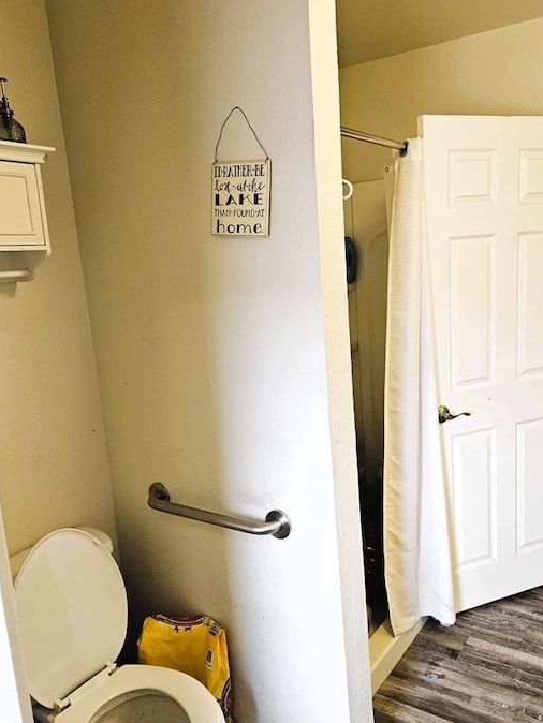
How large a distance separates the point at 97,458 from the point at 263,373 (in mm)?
713

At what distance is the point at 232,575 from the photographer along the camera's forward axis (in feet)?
5.23

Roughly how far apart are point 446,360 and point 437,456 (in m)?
0.37

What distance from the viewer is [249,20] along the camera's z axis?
4.21 feet

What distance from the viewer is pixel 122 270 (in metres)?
1.65

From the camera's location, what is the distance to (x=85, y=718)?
56.3 inches

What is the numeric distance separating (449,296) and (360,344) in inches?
24.7

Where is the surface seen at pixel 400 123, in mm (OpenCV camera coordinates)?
(671, -1230, 2925)

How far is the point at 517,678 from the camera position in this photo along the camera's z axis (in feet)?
6.43

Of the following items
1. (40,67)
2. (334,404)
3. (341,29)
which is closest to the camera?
(334,404)

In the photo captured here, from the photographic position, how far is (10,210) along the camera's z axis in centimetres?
140

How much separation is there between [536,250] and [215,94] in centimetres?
149

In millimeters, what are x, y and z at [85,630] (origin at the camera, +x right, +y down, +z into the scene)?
(-514, 744, 1561)

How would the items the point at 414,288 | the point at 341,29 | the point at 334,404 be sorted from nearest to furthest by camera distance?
the point at 334,404
the point at 414,288
the point at 341,29

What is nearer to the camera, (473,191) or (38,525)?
(38,525)

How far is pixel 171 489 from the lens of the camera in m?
1.69

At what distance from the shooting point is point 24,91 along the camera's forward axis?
160 centimetres

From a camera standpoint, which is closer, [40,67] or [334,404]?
[334,404]

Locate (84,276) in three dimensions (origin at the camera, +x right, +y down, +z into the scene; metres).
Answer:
(-0.57, -0.26, 1.74)

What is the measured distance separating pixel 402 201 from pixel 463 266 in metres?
0.37

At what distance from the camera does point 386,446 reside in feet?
6.95

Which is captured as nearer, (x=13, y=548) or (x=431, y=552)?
(x=13, y=548)

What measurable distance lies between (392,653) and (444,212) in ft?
5.48
